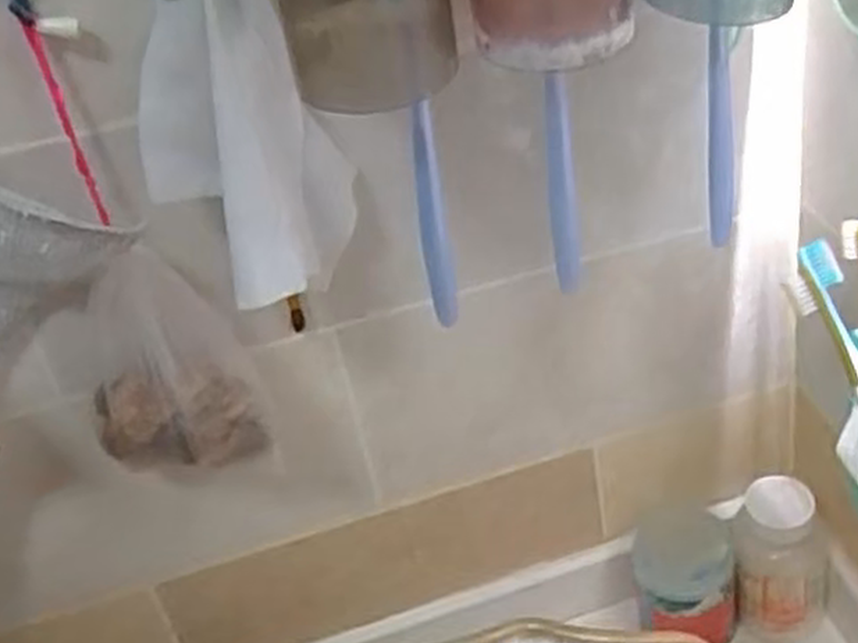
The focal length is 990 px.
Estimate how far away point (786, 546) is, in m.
0.663
